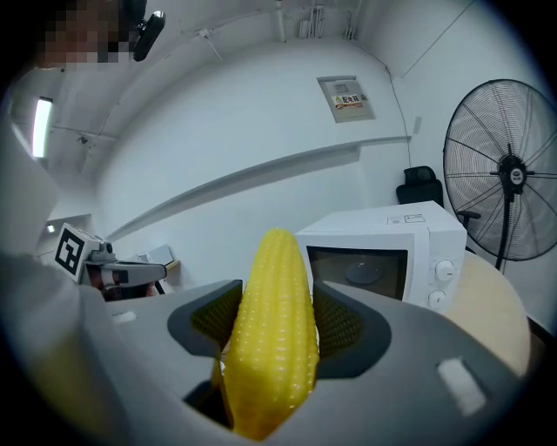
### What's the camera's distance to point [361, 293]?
71mm

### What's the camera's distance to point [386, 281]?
241mm

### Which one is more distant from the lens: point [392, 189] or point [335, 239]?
point [392, 189]

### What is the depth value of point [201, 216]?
1351mm

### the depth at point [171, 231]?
1427mm

